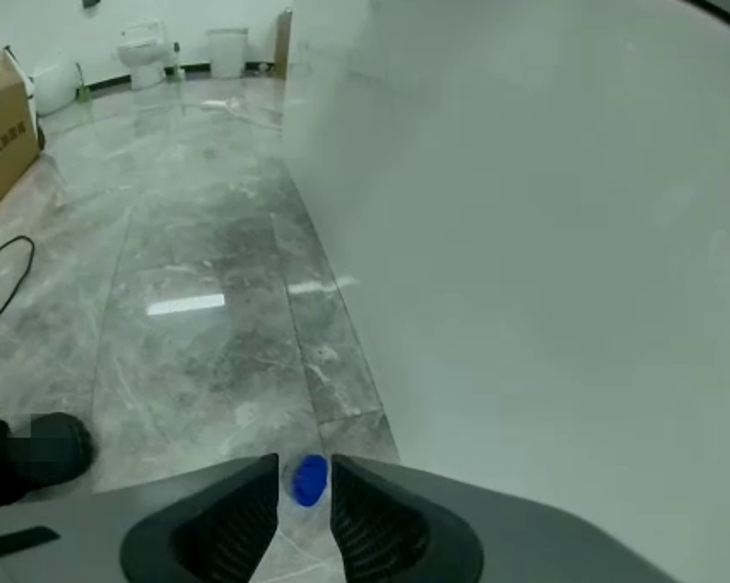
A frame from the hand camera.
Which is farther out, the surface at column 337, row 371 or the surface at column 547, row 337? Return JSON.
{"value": "surface at column 337, row 371"}

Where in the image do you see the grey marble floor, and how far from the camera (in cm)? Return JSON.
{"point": [207, 296], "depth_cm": 47.7}

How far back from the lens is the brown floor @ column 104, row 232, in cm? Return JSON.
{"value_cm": null}

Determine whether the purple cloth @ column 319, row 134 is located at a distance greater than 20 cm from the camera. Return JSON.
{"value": null}

